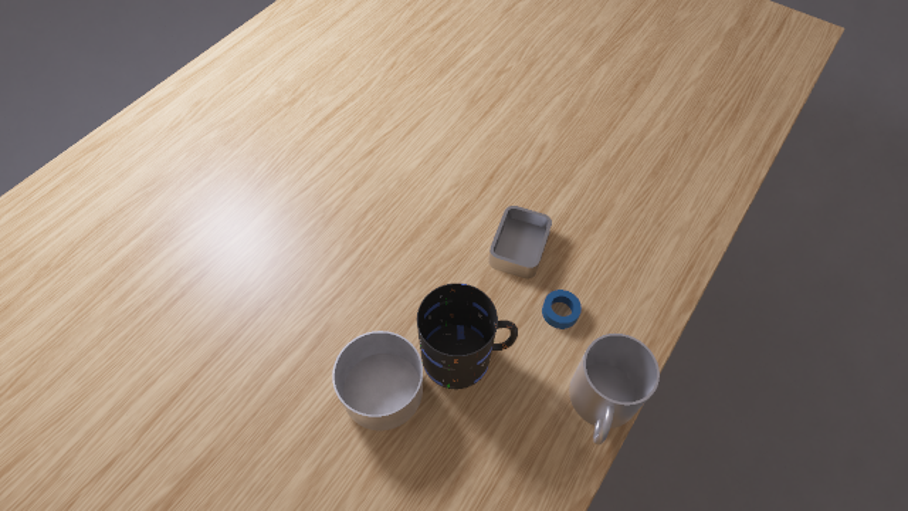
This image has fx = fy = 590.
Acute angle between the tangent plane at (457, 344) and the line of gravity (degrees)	90
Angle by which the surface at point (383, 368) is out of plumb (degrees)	90
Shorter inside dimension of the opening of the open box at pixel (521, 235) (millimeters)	63
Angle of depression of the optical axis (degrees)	58
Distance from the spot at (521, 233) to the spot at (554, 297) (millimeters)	124
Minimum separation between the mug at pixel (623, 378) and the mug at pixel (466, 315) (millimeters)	84
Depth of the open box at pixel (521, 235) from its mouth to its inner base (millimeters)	26
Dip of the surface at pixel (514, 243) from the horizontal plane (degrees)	0
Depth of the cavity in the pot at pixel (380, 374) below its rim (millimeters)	61
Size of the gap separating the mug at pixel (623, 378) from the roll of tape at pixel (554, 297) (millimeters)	58
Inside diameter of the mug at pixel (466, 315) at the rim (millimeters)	95
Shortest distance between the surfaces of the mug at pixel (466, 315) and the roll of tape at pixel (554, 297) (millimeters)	75
